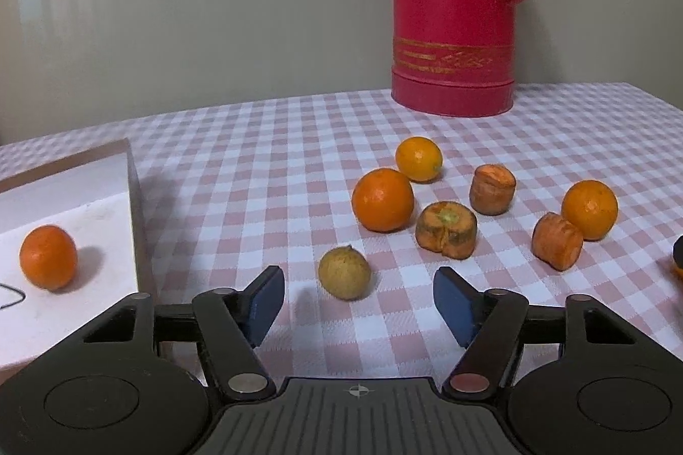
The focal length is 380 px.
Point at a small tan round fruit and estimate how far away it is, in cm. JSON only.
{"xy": [343, 270], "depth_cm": 17.6}
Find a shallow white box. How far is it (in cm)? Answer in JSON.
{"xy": [87, 192], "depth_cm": 25.4}
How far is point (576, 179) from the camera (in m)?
0.279
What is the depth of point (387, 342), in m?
0.161
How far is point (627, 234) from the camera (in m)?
0.214
